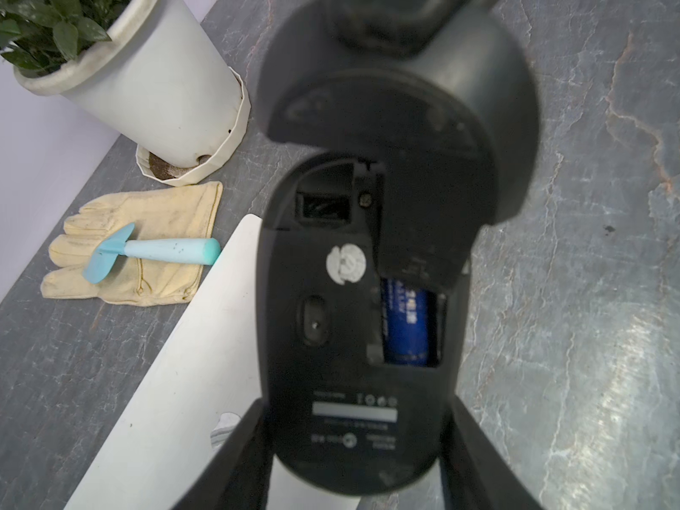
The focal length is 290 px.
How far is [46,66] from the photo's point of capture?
0.230 m

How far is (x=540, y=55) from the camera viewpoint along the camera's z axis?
25.1 cm

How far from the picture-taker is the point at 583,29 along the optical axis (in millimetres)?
244

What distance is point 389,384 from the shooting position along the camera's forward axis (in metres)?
0.070

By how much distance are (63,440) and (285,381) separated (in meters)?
0.380

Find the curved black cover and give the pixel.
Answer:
[395, 101]

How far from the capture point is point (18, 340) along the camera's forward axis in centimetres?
37.4

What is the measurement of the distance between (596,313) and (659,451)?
73 millimetres

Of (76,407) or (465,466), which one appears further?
(76,407)

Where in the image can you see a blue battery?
[407, 324]

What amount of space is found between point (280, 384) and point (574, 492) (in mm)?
200

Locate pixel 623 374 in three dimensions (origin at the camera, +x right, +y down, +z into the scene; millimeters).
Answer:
(173, 68, 169)

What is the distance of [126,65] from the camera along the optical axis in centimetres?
23.8

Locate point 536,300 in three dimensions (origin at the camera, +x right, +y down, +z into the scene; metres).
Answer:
(0.138, 0.030, 0.197)

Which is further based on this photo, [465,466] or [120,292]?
[120,292]

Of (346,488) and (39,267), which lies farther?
(39,267)

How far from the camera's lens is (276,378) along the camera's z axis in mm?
73

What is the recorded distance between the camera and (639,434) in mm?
160

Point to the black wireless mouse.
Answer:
[361, 335]

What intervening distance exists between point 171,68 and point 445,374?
1.051 feet
